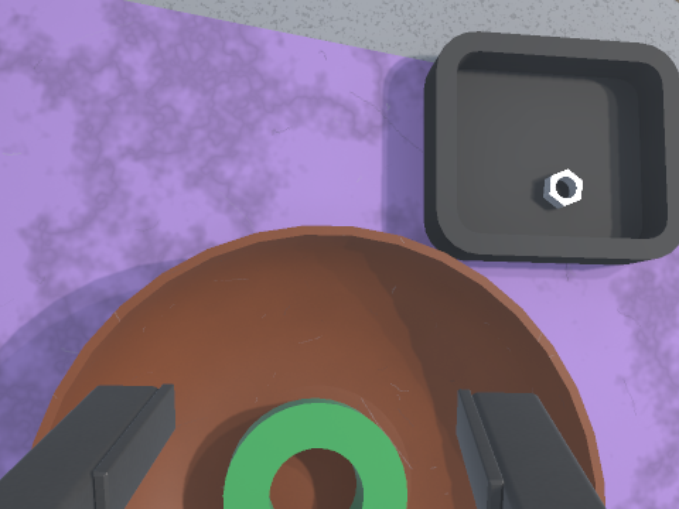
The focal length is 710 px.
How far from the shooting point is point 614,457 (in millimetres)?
275

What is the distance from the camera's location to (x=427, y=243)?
0.908 ft

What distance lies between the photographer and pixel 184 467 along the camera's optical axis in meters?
0.252

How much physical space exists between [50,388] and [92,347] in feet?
0.194

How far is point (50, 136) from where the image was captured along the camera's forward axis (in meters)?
0.266

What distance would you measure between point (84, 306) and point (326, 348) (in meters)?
0.090

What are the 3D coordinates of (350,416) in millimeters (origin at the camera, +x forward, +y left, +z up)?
(243, -4, -56)

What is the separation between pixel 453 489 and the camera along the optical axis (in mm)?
260

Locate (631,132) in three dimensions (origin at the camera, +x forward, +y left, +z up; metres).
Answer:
(0.288, -0.120, 0.050)

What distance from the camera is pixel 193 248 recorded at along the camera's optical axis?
10.50 inches

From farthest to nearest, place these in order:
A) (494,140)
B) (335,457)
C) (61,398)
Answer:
(494,140)
(335,457)
(61,398)

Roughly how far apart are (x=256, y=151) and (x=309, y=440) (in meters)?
0.110

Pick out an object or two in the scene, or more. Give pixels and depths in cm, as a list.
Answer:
- tray (543, 135): 28.4 cm
- nut (572, 184): 27.9 cm
- bowl (323, 342): 26.1 cm

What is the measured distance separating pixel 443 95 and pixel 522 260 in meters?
0.071

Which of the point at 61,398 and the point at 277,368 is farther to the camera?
the point at 277,368

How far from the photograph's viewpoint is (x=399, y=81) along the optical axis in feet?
0.929

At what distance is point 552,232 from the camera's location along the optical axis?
0.280 m

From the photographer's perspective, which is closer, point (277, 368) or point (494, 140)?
point (277, 368)
